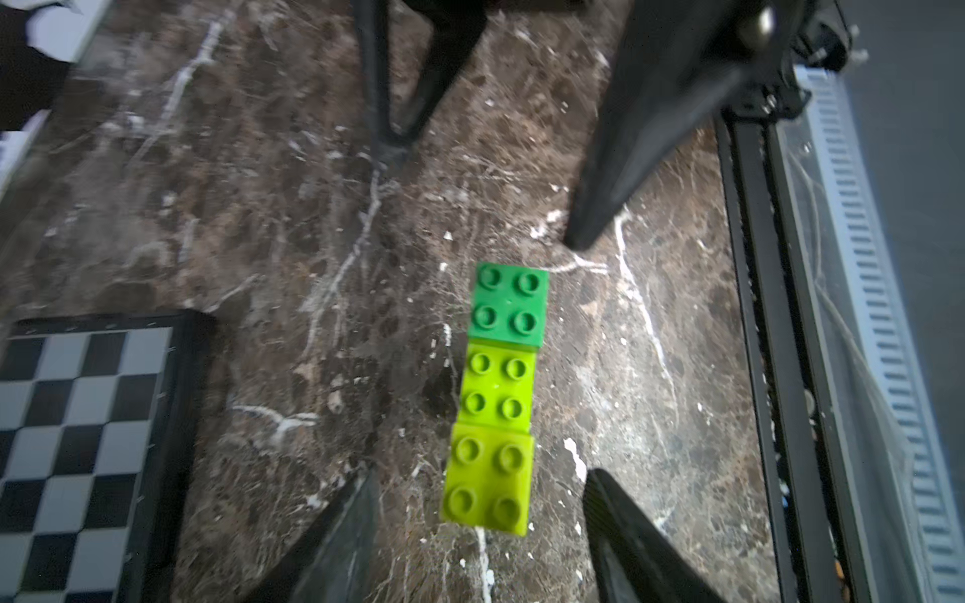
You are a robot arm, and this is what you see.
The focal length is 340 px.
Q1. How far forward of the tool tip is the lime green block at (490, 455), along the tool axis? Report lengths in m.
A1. 0.024 metres.

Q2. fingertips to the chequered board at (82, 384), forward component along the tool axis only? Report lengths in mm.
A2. 133 millimetres.

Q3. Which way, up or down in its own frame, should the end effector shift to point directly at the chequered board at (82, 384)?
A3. Down.

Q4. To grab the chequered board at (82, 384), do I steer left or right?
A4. Left.

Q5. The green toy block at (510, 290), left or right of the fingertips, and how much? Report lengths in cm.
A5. Right by 1.6 centimetres.

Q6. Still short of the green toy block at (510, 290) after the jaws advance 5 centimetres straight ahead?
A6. Yep.

